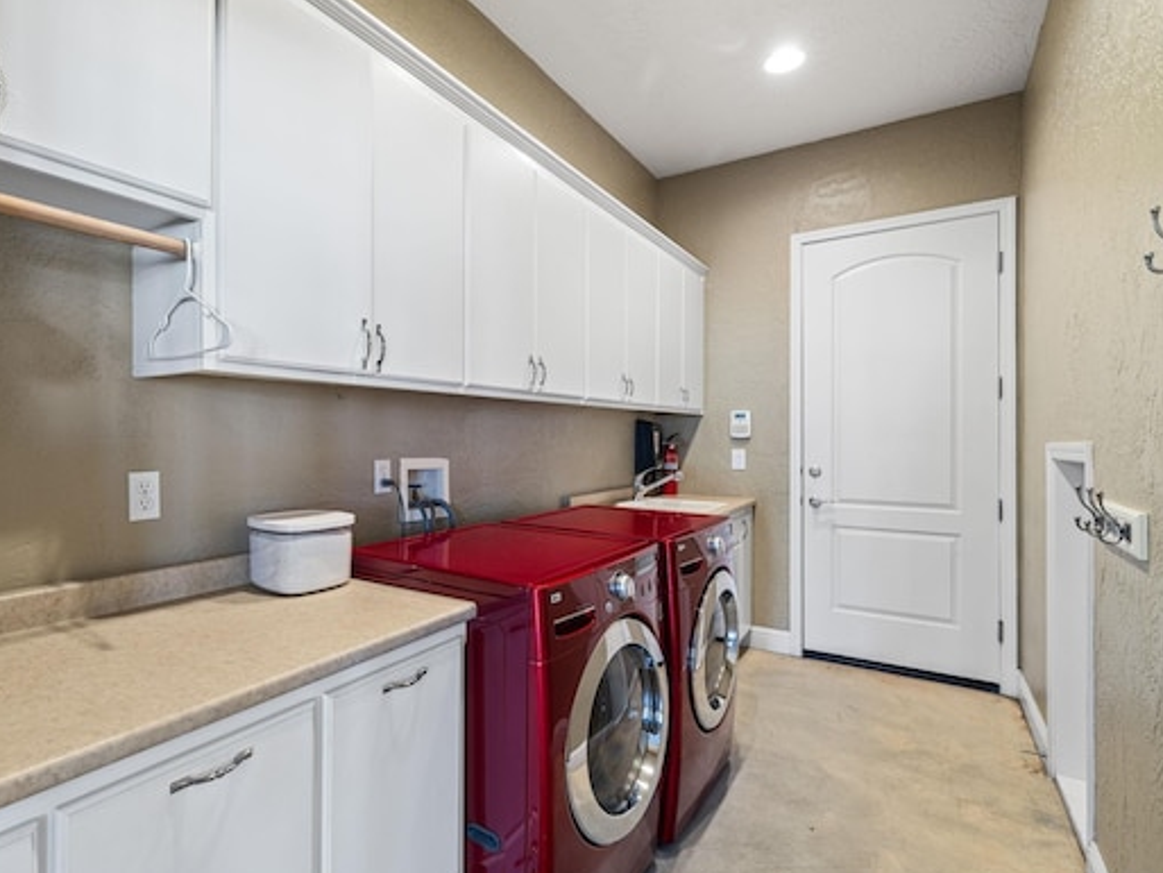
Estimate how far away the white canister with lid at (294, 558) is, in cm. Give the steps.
Endpoints: (247, 553), (352, 553)
Real span ≈ 25.4 cm
Span in the image = 352 − 247 = 105 px
Focal length ≈ 610 px
Distance from the camera = focal length × real span / span in the image = 610 × 25.4 / 105 = 147.6 cm
